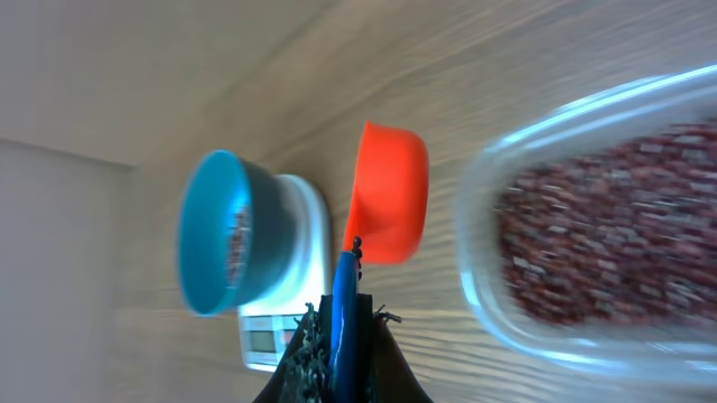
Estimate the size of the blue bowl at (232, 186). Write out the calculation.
Physical size: about 14.0 cm
Edge pixels: (219, 313), (249, 162)
Apparent size = sqrt((249 - 219)^2 + (313 - 162)^2) = 154 px
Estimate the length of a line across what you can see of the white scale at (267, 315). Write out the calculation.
Physical size: about 21.4 cm
Edge pixels: (264, 369), (316, 190)
Apparent size = sqrt((316 - 264)^2 + (369 - 190)^2) = 186 px
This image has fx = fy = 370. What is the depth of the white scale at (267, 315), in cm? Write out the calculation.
Depth = focal length * physical size / apparent size = 370 * 21.4 / 186 = 42.6 cm
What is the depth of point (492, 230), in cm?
21.8
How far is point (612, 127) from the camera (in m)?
0.174
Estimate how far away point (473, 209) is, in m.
0.208
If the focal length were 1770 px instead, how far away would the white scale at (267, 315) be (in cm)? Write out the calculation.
Depth = focal length * physical size / apparent size = 1770 * 21.4 / 186 = 203.6 cm
